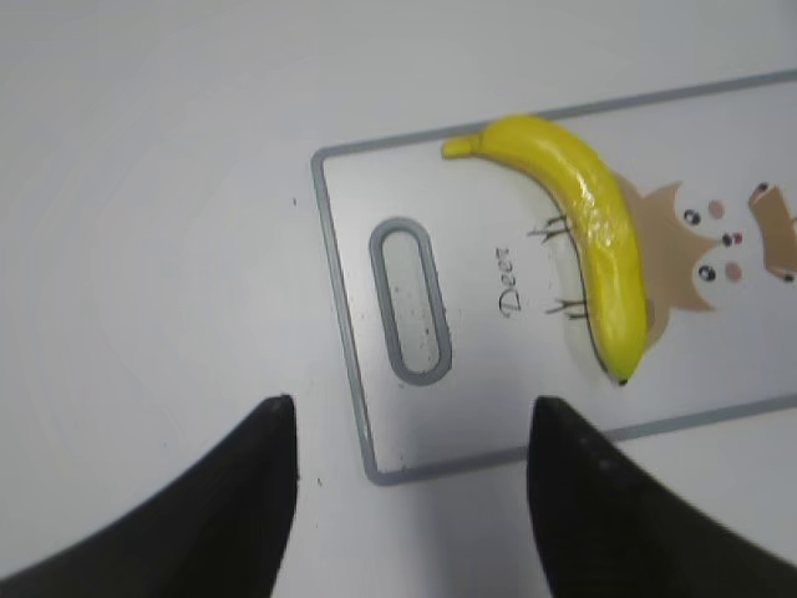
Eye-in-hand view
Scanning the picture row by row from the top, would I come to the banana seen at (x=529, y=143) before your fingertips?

yes

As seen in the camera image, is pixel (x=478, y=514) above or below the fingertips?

below

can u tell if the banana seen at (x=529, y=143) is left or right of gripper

right

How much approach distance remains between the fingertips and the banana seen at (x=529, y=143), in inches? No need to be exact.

11

